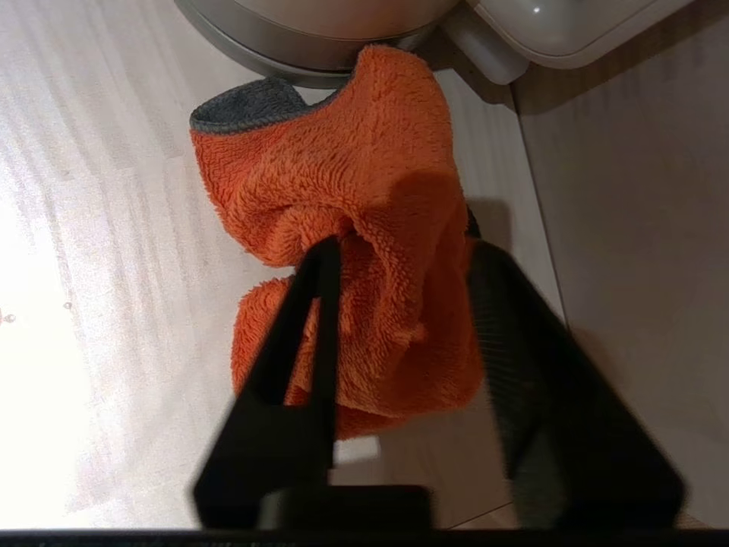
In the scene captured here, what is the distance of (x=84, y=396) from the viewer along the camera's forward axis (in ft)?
0.658

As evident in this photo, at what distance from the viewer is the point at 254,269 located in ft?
0.703

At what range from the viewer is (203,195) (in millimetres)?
210

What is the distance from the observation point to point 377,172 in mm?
137

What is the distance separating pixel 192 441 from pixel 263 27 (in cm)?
17.5

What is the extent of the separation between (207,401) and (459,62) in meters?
0.200

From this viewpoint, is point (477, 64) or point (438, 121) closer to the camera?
point (438, 121)

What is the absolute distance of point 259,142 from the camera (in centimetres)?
17.9

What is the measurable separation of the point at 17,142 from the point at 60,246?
0.044 metres

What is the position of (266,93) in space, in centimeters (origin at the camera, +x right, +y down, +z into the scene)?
(-4.2, -7.6, 20.8)

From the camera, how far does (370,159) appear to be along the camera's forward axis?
5.53 inches

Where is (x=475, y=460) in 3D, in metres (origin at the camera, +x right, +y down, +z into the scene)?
(0.055, 0.093, 0.241)

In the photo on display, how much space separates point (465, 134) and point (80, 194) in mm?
178

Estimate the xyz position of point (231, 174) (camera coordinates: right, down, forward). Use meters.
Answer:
(-0.050, -0.037, 0.184)

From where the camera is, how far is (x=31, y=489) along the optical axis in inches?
7.73

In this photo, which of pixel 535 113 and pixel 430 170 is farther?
pixel 535 113

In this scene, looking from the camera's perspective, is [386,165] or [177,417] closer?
[386,165]

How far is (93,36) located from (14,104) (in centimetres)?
4.1

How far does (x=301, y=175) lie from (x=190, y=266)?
8.3 cm

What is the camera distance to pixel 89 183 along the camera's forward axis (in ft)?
0.658

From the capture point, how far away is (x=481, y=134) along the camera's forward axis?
250 mm
